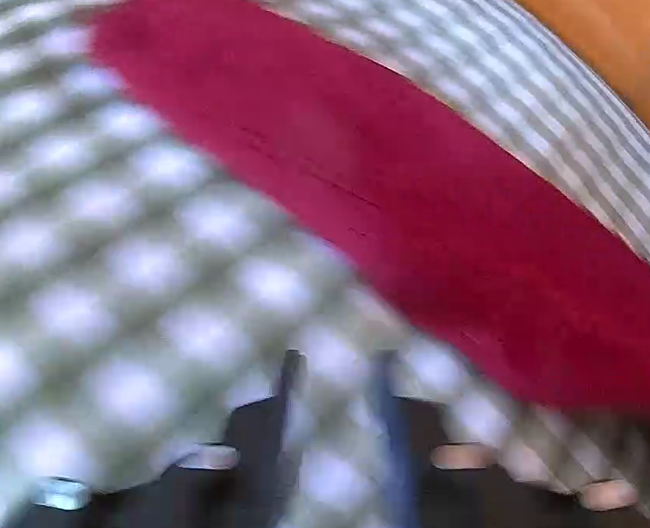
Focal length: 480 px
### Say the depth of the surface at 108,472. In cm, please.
10.2 centimetres

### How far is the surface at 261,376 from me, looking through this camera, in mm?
130 millimetres

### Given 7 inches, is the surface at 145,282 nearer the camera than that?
yes

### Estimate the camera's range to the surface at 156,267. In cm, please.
13.3 centimetres

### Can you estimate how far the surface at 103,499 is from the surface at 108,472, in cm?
4.1 centimetres

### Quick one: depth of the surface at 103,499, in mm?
67 millimetres

